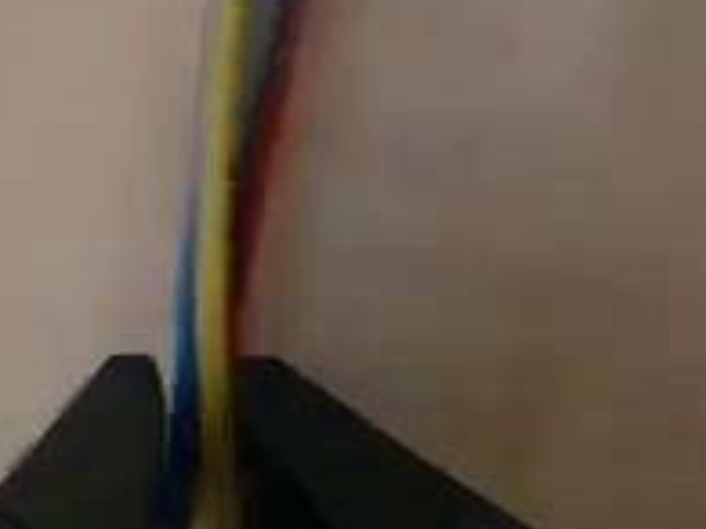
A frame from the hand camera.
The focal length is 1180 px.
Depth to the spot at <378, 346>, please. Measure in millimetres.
117 mm
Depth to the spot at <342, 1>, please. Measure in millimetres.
120 mm
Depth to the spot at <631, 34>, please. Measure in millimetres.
117 mm
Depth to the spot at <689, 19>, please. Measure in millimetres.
116 mm
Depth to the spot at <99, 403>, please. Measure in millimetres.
90 mm
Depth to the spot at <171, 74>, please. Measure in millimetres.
121 mm
